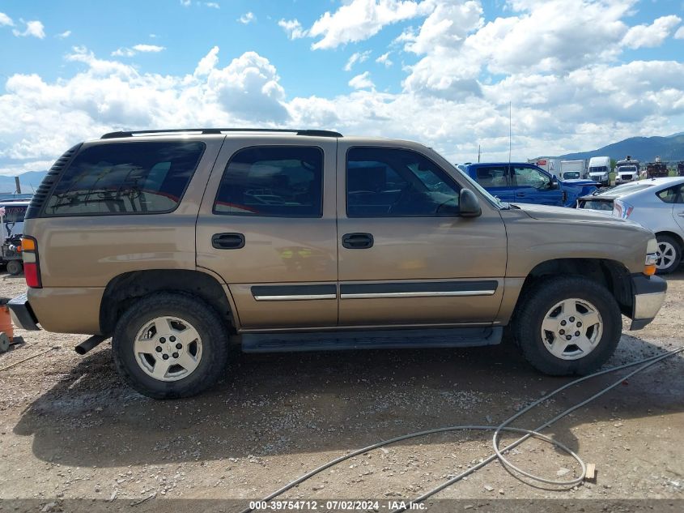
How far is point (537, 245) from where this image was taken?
3.64 metres

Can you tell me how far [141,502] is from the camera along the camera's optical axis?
99.0 inches

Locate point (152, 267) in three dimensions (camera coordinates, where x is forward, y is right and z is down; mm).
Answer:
(3439, -1359, 75)

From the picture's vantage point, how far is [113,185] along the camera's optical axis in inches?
139

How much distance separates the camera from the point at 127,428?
10.8ft

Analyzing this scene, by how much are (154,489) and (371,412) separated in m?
1.46

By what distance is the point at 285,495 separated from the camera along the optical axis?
8.29ft

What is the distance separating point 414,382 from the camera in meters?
3.87

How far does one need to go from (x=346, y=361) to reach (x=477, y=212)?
179 cm

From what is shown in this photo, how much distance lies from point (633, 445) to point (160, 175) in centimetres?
362

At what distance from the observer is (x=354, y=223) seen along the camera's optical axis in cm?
353

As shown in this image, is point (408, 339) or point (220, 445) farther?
point (408, 339)

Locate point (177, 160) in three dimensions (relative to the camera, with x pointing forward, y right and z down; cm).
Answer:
(356, -122, -72)

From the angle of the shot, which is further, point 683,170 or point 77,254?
point 683,170

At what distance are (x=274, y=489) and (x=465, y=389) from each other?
177 centimetres

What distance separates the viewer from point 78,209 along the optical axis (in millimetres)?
3453

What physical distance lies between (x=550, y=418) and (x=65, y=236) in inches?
141

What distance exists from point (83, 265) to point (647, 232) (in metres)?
4.33

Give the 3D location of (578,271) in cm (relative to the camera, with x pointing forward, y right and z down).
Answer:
(407, 201, 13)

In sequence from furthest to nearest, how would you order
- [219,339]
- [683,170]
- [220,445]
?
1. [683,170]
2. [219,339]
3. [220,445]

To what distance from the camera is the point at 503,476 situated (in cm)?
264

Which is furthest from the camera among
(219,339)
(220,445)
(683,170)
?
(683,170)

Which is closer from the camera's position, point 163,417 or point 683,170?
point 163,417
